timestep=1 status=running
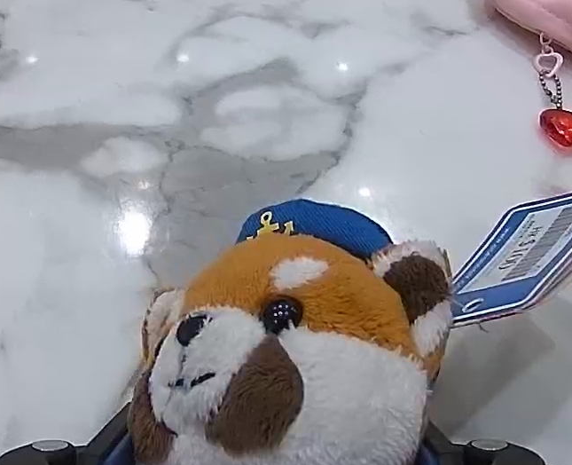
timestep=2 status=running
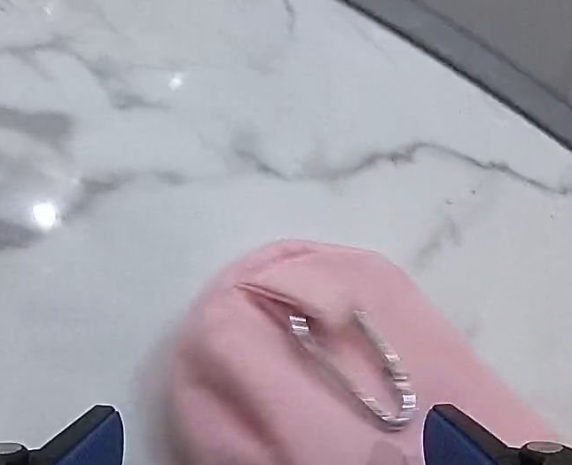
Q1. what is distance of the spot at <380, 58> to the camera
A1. 347 mm.

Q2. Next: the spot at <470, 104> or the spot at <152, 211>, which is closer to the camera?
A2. The spot at <152, 211>.

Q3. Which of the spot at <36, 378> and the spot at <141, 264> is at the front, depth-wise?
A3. The spot at <36, 378>.

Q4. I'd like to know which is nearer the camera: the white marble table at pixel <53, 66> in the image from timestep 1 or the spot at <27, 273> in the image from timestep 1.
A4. The spot at <27, 273> in the image from timestep 1.

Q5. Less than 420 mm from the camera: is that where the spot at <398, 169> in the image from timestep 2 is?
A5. Yep.

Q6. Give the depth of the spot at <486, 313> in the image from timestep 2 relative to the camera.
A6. 256 mm.

